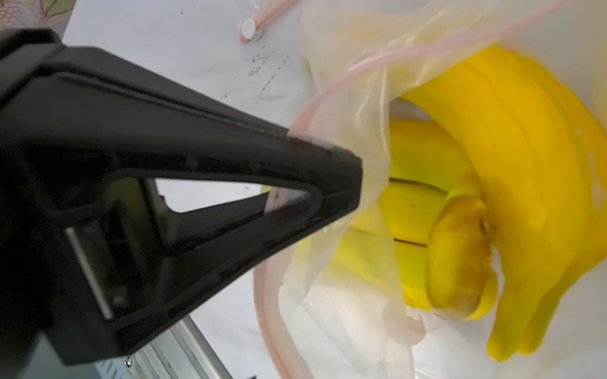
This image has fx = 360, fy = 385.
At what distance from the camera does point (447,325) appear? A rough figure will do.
0.21 m
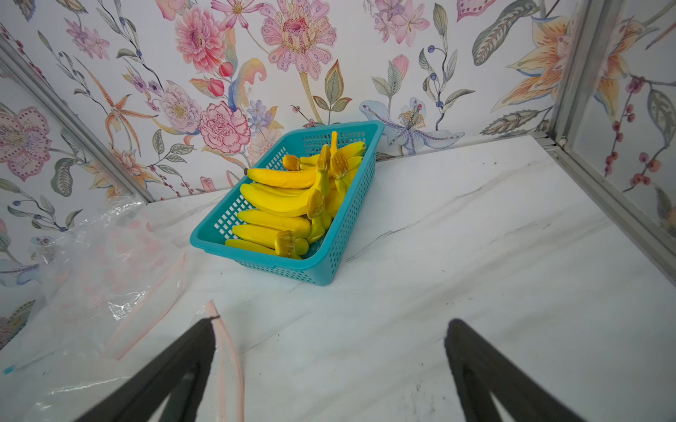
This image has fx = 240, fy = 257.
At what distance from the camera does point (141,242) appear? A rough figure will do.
0.57 m
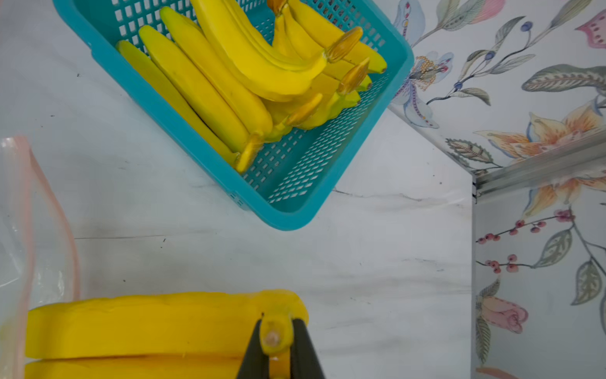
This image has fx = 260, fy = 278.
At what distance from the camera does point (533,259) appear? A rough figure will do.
0.50 m
